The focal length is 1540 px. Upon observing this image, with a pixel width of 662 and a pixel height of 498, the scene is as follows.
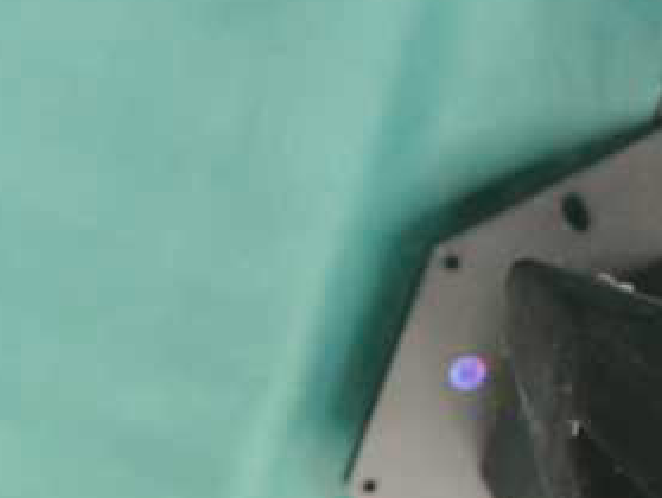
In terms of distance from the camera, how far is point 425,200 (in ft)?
1.56

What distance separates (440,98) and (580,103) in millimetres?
43

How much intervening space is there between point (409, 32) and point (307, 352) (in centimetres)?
10.6

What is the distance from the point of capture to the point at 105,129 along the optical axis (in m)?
0.46

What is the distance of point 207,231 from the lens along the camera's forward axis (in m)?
0.47

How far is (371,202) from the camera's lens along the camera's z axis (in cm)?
47.3

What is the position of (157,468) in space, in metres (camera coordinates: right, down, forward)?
(-0.056, 0.071, 0.496)

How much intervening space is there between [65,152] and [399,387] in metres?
0.12

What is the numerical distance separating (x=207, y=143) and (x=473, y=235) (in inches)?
3.30

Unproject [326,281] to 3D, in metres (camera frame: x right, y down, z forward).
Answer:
(-0.002, 0.010, 0.480)

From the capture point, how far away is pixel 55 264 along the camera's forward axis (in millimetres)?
469

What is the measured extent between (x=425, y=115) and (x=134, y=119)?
8.7 centimetres

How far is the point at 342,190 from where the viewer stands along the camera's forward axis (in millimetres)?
471

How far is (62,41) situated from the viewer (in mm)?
446

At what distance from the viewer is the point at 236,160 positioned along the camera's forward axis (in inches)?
18.27

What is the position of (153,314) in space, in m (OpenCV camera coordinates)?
(-0.055, 0.020, 0.478)

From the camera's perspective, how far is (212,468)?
0.50 meters

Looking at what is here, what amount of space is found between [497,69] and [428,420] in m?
0.11
